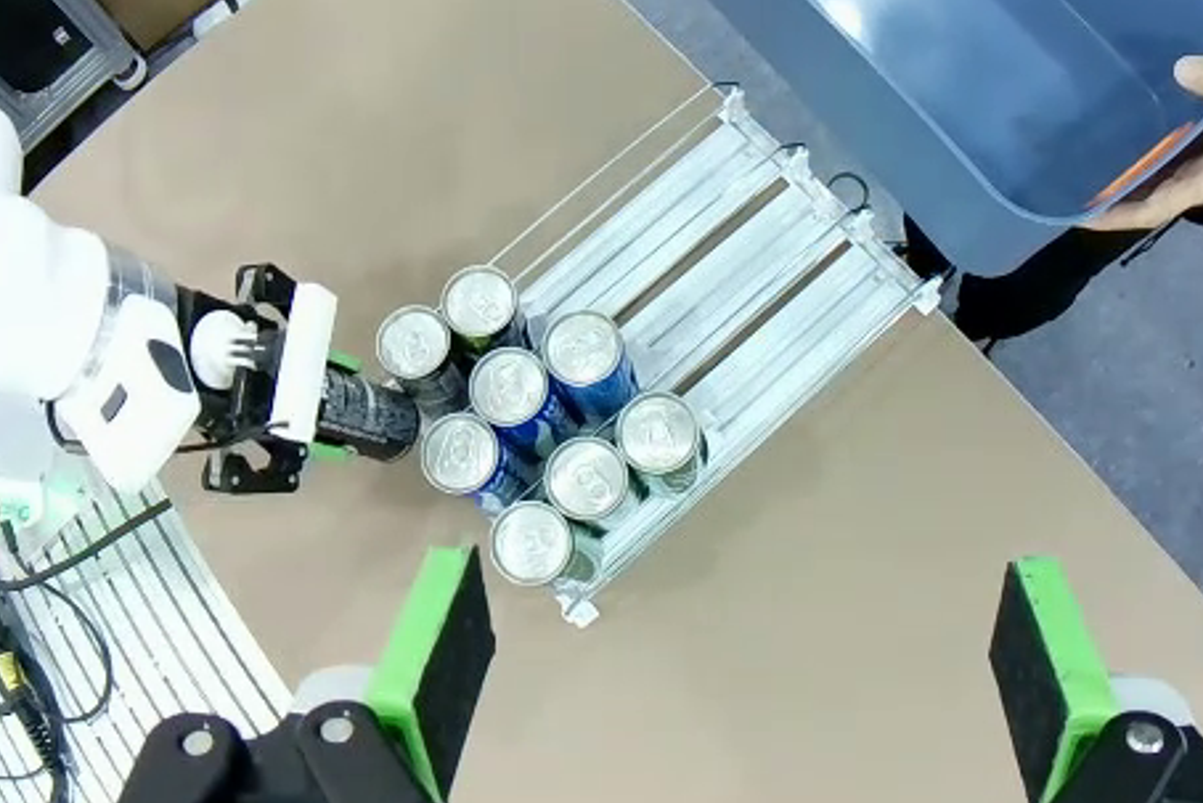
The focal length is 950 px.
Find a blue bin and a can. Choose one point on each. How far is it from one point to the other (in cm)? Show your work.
Blue bin: at (960, 6), depth ≈ 55.3 cm
Can: at (584, 351), depth ≈ 60.3 cm
Offset across the image ≈ 31.6 cm
Depth offset = 60.3 - 55.3 = 5.0 cm
Distance = √(offset across the image² + depth offset²) = √(31.6² + 5.0²) = 32.0 cm
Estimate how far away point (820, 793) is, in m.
0.643
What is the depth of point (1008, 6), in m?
0.553
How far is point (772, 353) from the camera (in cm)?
74.0
